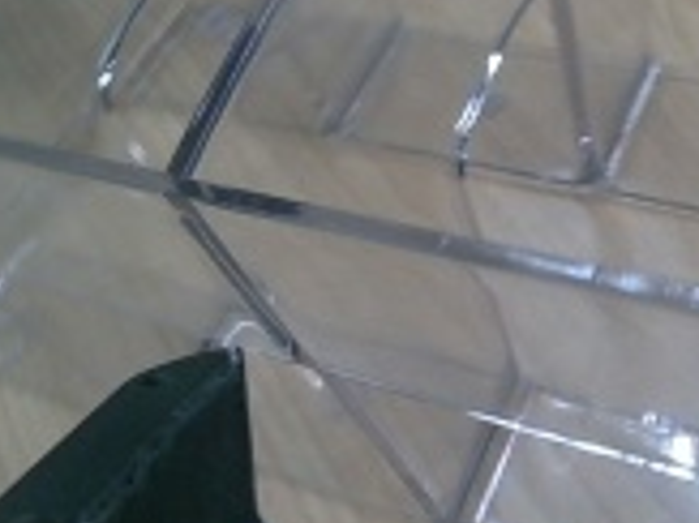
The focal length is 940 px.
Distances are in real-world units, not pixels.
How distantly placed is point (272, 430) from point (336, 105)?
10.6cm

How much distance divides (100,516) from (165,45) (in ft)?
0.92

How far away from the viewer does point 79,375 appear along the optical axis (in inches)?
10.18

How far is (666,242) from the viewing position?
223mm

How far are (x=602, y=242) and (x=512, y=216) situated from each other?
0.084ft

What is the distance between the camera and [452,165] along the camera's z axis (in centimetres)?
25.8

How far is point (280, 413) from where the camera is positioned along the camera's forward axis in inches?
9.08

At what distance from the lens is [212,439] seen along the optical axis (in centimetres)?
8.9

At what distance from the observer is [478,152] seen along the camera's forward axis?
25.9cm

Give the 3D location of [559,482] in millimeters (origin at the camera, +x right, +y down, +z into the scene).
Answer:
(46, 48, 197)

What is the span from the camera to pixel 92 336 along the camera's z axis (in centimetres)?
26.4

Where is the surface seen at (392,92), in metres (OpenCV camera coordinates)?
(0.014, -0.050, 0.283)

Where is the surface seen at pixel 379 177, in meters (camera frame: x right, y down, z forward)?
(0.009, -0.023, 0.265)

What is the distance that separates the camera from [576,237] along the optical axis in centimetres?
23.3

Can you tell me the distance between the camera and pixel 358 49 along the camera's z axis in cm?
29.6
